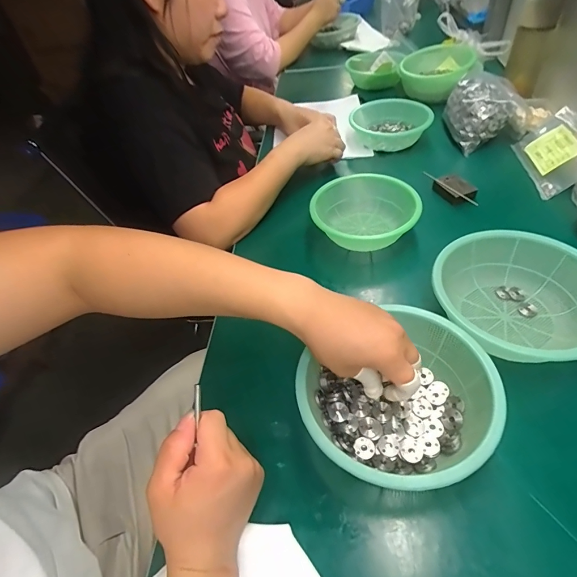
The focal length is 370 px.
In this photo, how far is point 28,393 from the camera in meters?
0.588

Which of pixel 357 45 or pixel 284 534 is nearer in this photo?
pixel 284 534

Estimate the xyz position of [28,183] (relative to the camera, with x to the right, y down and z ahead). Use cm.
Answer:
(-56.2, -22.7, 80.1)

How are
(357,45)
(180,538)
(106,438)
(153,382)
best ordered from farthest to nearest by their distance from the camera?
(357,45), (153,382), (106,438), (180,538)

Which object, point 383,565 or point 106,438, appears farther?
point 106,438

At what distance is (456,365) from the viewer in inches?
15.55

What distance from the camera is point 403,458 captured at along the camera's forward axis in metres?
0.358

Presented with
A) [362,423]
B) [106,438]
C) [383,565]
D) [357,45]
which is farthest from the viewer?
[357,45]

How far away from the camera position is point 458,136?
0.744m

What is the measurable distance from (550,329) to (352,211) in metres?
0.335

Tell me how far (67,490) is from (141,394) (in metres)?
0.190

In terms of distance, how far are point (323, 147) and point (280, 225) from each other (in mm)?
168

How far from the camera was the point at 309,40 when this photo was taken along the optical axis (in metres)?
1.235

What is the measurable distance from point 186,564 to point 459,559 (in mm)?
228

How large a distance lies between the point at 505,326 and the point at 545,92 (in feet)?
2.160

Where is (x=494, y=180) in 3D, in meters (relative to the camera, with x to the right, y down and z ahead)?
(0.419, -0.220, 0.754)

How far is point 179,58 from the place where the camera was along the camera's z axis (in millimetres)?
675

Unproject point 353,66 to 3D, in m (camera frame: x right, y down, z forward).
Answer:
(0.185, -0.634, 1.057)

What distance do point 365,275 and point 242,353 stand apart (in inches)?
9.38

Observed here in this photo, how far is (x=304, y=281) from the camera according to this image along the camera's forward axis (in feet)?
1.198

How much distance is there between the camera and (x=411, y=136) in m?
0.758

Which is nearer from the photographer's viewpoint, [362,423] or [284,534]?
[284,534]

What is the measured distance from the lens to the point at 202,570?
0.277 meters
